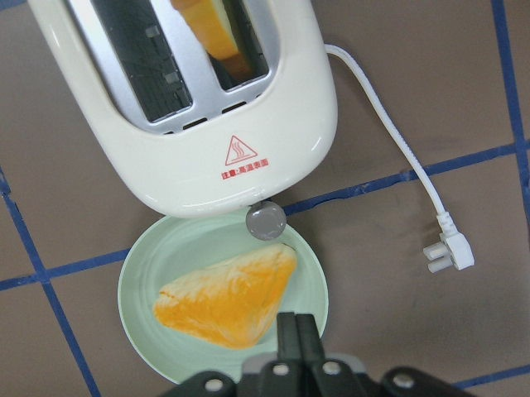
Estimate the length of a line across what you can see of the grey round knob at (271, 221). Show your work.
Actual span ≈ 2.4 cm
Edge pixels: (246, 221), (286, 221)
Span in pixels = 286 - 246 = 40 px
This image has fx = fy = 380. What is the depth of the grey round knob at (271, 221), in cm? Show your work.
Distance = focal length * actual span / span in pixels = 380 * 2.4 / 40 = 22.8 cm
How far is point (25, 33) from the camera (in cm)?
33.1
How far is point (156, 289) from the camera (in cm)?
37.5
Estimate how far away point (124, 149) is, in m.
0.20
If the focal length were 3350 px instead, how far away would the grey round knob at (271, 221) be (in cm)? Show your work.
Distance = focal length * actual span / span in pixels = 3350 * 2.4 / 40 = 201.0 cm
